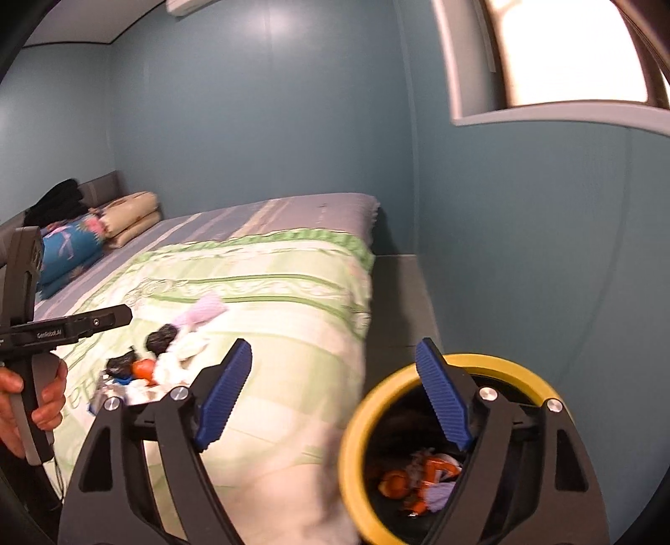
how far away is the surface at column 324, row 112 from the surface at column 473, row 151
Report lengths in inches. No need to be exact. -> 46
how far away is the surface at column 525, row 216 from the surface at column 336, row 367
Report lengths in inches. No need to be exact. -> 16
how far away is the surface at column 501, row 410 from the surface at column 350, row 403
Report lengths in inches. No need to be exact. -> 13
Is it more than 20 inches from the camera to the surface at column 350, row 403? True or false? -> false
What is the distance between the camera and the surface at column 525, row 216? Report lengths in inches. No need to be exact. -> 14
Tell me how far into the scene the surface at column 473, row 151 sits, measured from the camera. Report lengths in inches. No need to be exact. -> 22
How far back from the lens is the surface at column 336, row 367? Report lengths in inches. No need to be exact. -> 15
